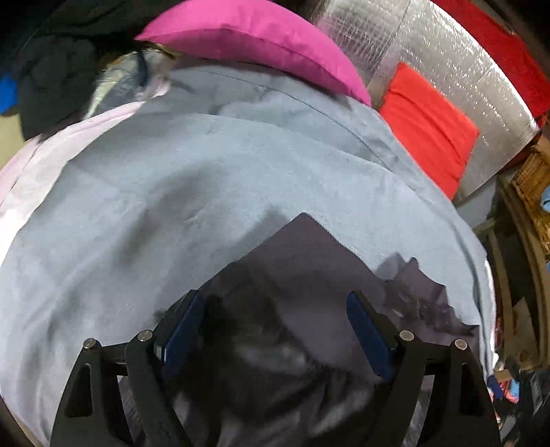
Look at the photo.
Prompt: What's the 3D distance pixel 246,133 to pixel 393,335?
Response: About 30.6 cm.

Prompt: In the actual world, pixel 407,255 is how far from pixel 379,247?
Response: Straight line: 6.2 cm.

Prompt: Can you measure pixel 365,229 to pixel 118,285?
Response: That's roughly 29.3 cm.

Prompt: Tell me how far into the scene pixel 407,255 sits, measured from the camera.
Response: That's 27.2 cm.

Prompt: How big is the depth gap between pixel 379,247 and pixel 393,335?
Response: About 19.1 cm further away.

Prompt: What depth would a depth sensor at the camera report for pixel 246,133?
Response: About 28.8 cm from the camera.

